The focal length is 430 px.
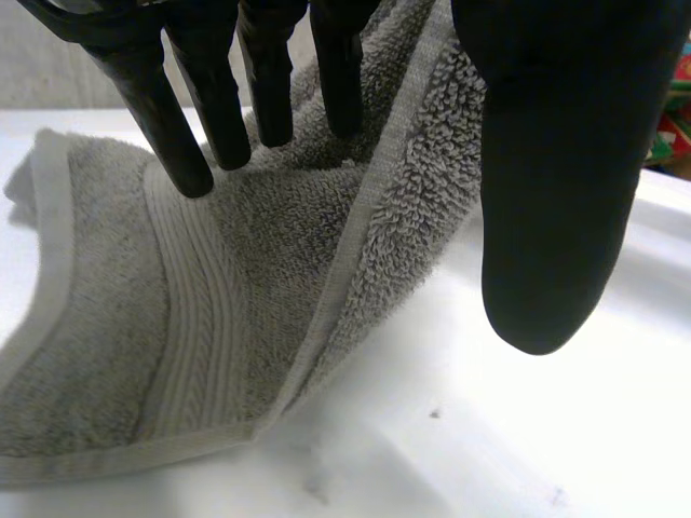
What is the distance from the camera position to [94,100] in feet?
2.027

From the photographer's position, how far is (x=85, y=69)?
59.7 cm

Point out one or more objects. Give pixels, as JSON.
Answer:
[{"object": "towel", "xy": [206, 325]}]

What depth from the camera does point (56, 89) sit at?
58.8 cm

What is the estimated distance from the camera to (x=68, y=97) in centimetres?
59.9

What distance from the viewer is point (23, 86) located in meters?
0.566

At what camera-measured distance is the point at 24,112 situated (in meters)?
0.565
